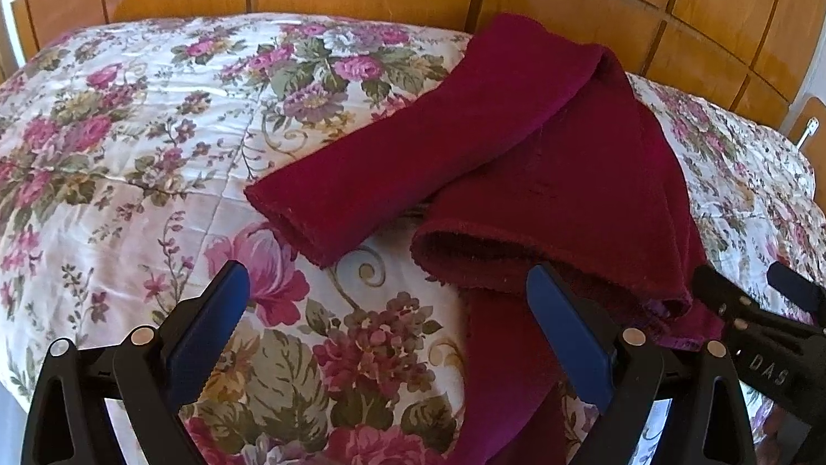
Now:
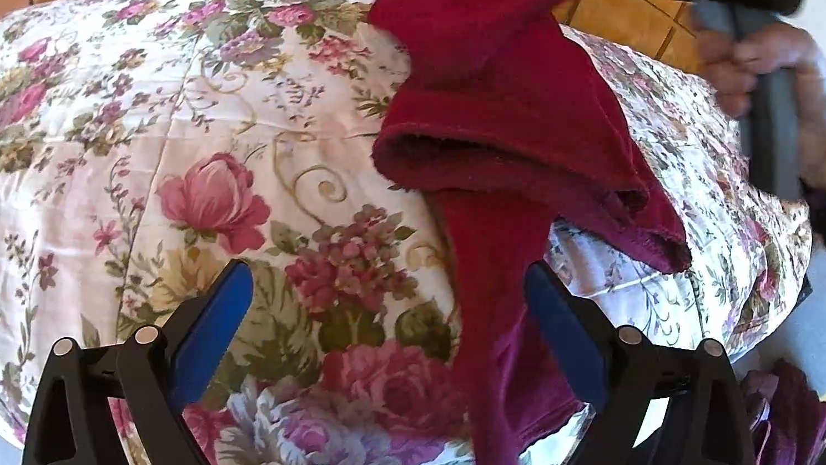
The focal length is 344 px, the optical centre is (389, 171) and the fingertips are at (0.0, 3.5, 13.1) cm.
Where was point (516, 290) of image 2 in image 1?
[523, 396]
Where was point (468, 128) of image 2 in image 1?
[505, 229]
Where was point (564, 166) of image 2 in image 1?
[600, 275]
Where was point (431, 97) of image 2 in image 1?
[476, 188]
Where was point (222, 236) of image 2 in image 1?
[261, 307]
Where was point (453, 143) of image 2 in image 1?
[491, 242]
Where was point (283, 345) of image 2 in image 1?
[299, 414]
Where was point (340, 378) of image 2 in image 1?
[343, 450]
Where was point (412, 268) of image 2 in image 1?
[432, 363]
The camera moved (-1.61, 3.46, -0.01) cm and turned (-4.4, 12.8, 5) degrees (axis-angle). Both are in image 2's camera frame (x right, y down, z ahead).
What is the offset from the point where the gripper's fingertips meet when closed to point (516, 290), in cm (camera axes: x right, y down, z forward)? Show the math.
In image 1: (523, 396)
Lens distortion: too large to triangulate
Estimated depth ≈ 13.1 cm
Right of the camera ≈ 5.3 cm
Down from the camera ≈ 5.0 cm
From the fingertips = (right, down, depth) - fingertips = (5.3, 5.0, 13.1) - (0.0, 3.5, 13.1) = (5.3, 1.5, 0.0) cm
If I closed now, would that point be between the fingertips? no
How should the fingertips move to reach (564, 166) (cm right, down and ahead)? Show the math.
In image 1: (600, 275)
Lens distortion: too large to triangulate
Estimated depth ≈ 16.0 cm
Right of the camera ≈ 9.0 cm
Down from the camera ≈ -0.2 cm
From the fingertips = (right, down, depth) - fingertips = (9.0, -0.2, 16.0) - (0.0, 3.5, 13.1) = (9.0, -3.7, 2.9) cm
If I closed now, would that point be between the fingertips? no
